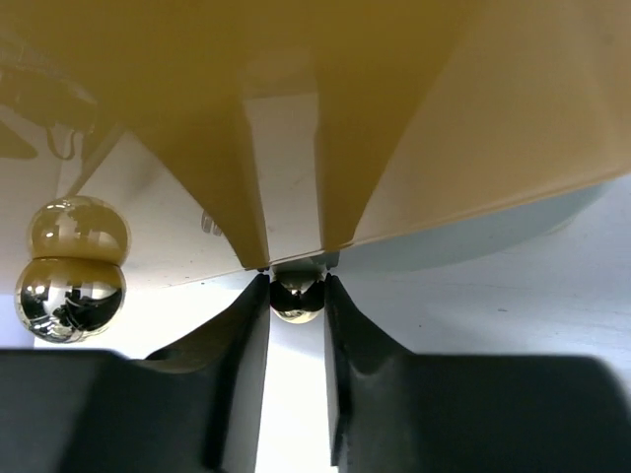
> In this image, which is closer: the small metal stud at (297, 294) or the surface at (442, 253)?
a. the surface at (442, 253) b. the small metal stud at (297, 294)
b. the small metal stud at (297, 294)
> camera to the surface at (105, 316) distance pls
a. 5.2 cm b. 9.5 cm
b. 9.5 cm
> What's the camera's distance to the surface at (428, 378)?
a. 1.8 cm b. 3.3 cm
b. 3.3 cm
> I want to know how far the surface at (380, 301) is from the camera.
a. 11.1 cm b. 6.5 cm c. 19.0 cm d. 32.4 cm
c. 19.0 cm
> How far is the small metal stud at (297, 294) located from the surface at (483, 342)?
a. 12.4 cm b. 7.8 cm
b. 7.8 cm
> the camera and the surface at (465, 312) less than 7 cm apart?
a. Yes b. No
b. No
